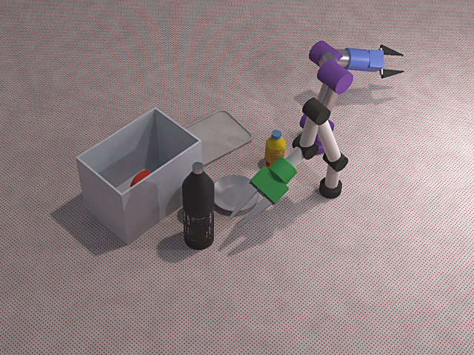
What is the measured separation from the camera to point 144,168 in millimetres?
2486

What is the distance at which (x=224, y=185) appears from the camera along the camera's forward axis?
7.994ft

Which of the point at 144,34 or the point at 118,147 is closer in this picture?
the point at 118,147

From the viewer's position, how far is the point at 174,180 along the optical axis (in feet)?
7.476

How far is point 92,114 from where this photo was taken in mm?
2650

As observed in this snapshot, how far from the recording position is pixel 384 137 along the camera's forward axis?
2611 mm

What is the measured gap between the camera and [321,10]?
10.091 feet

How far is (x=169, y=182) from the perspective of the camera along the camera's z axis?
7.422 feet

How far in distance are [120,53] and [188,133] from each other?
0.721 m

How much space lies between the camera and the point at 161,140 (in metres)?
2.439

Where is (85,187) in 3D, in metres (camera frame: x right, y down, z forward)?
(-0.439, 0.029, 2.282)

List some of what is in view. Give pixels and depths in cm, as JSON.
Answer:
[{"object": "tray", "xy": [219, 134], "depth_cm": 259.4}, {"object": "bottle", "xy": [198, 208], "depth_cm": 214.1}]

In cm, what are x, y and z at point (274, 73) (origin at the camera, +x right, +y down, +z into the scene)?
(13.4, -37.2, 281.5)

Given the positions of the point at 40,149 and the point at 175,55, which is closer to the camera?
the point at 40,149

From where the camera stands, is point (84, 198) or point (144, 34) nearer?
point (84, 198)

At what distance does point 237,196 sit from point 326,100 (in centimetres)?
40.2

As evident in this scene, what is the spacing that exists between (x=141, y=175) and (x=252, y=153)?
394mm

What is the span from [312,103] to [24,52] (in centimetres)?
126.5
